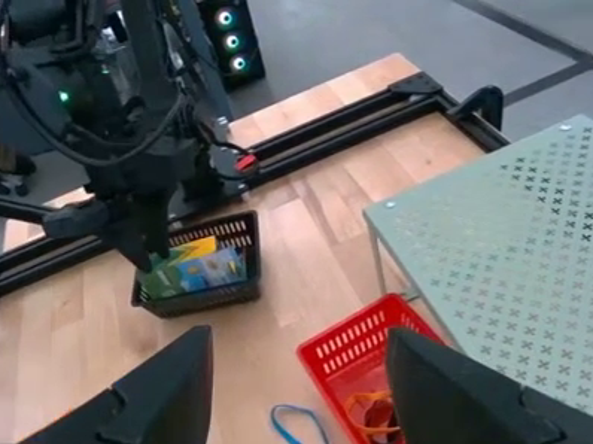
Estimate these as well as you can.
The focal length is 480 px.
In the gripper's forward direction, the gap from the tips to the red basket @ (x=343, y=355) measures 316 millimeters.
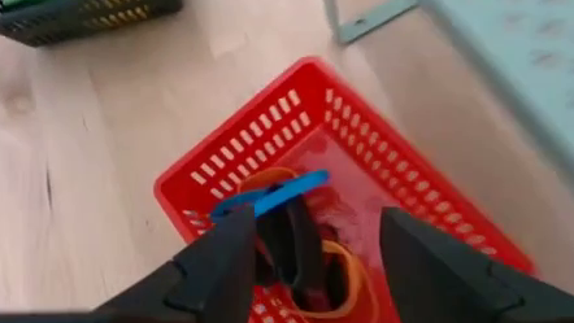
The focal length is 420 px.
In the gripper's forward direction, the gap from the tips to the red basket @ (x=307, y=127) measures 159 millimeters.
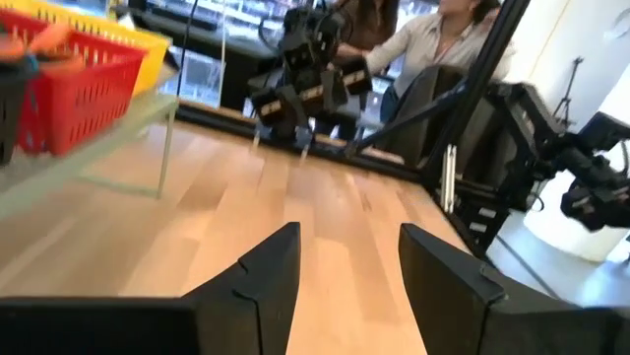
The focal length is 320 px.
In the gripper's forward direction, the gap from the tips to the yellow basket @ (x=141, y=35) measures 283 millimeters.
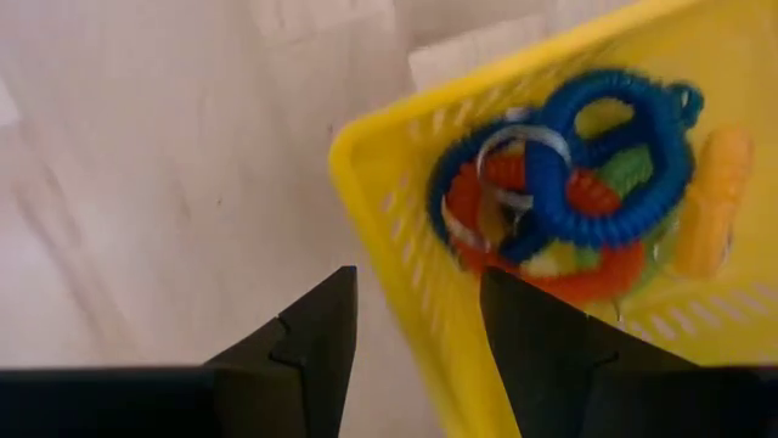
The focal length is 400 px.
In the gripper's forward direction, the gap from the tips to the yellow basket @ (x=703, y=41) measures 42 millimeters.
